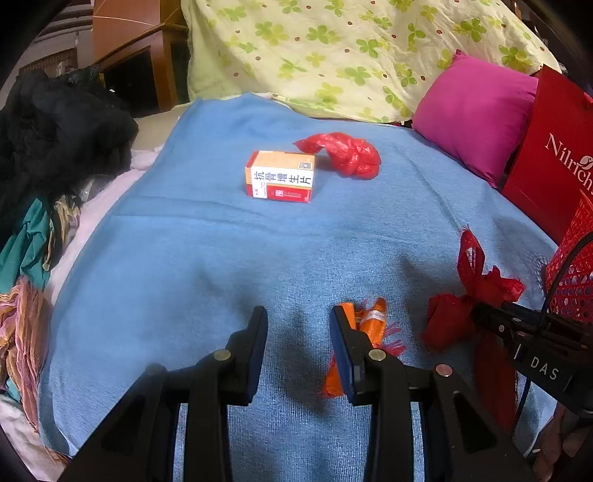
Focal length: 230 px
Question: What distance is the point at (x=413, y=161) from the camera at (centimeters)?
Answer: The camera is 36.3 cm from the point at (x=413, y=161).

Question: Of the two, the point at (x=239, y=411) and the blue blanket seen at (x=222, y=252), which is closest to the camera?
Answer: The point at (x=239, y=411), it seems.

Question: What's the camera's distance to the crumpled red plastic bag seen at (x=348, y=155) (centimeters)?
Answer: Looks like 28.7 cm.

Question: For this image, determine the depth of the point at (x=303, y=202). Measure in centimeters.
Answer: It's about 28.0 cm away.

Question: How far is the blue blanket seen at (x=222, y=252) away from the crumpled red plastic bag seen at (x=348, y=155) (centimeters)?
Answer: Straight line: 20.9 cm.

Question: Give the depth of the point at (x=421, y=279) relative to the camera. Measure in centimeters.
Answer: Roughly 19.0 cm.

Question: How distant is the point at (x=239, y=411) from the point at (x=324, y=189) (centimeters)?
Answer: Around 27.2 cm.

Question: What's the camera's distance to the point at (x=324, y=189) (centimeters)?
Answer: Depth: 29.8 cm.

